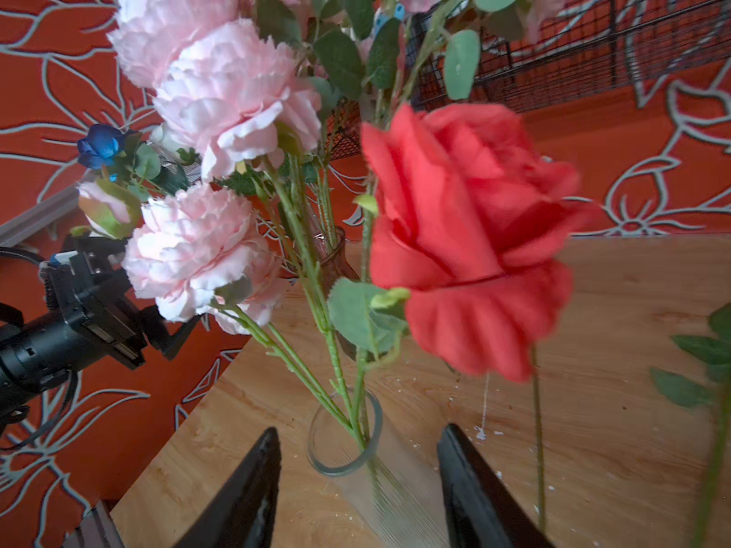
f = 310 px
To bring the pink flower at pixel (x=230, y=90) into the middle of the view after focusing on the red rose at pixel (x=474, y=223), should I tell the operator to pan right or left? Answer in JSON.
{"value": "left"}
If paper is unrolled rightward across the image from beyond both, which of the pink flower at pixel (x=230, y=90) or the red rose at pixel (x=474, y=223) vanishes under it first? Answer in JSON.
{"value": "the pink flower"}
